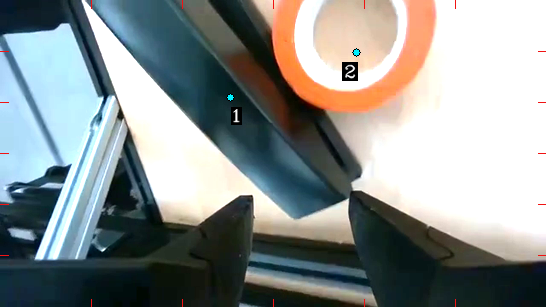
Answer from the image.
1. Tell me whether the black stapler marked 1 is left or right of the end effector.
Should be left.
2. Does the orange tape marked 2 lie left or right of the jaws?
Right, judging by the image.
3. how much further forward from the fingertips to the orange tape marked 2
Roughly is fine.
About 4 cm along the axis.
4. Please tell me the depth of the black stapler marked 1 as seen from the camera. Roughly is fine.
Around 11 cm.
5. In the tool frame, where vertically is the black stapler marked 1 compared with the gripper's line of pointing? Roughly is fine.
4 cm up relative to the gripper axis.
